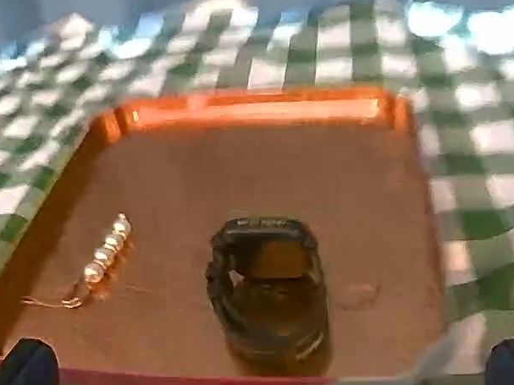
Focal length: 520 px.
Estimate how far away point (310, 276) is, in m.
0.254
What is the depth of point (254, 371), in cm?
23.2
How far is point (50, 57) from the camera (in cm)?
60.0
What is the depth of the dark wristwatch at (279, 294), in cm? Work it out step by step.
True size ~ 5.8 cm
Edge pixels: (208, 299), (327, 292)
Apparent size = sqrt((327 - 208)**2 + (299 - 292)**2) = 119 px
Distance from the camera = focal length * true size / apparent size = 520 * 5.8 / 119 = 25.3 cm
